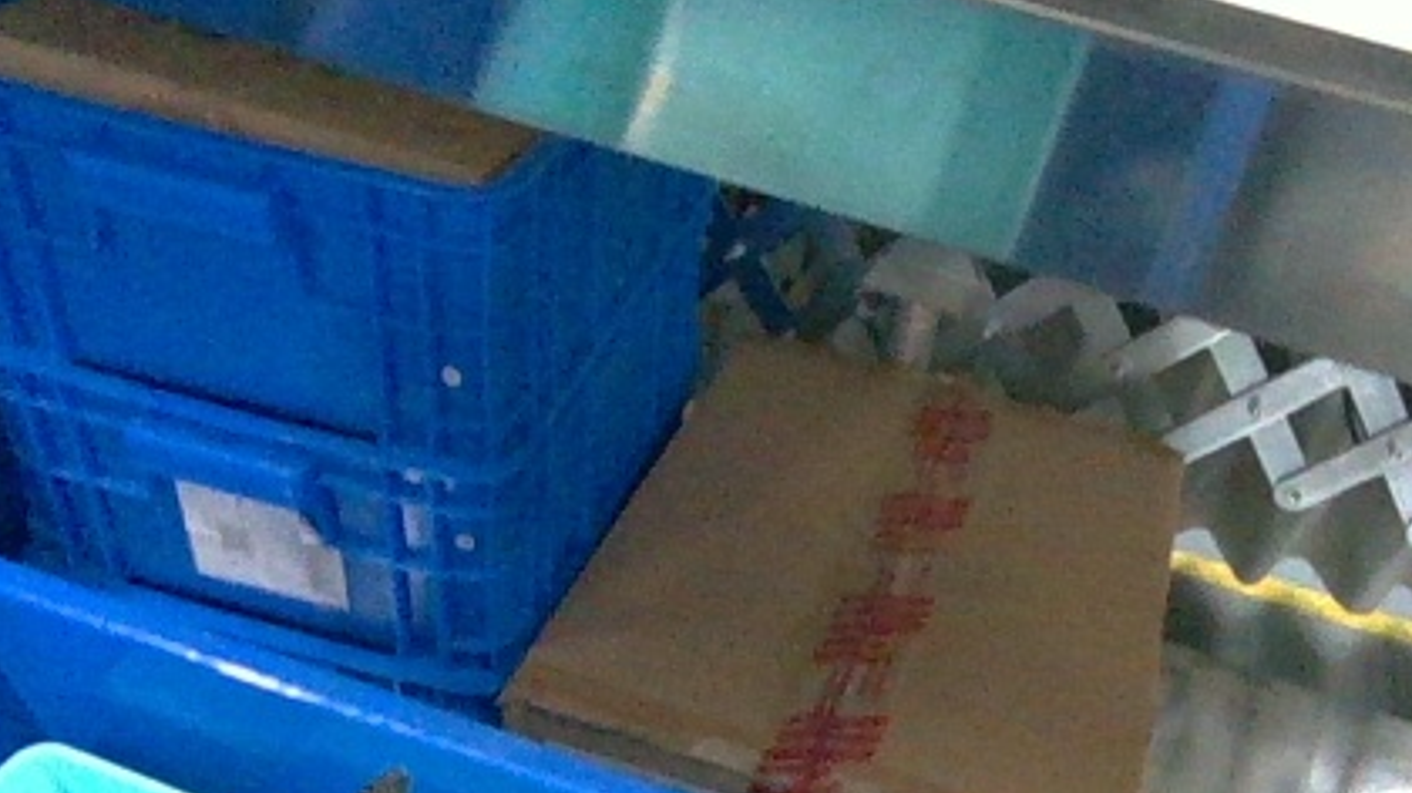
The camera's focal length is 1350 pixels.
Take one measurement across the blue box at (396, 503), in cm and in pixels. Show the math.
True size: about 37.8 cm
Endpoints: (37, 539), (639, 479)
Size in the image = sqrt((639 - 37)^2 + (539 - 479)^2) = 605 px
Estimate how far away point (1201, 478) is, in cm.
115.3
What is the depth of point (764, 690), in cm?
81.5
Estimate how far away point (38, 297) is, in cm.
69.7
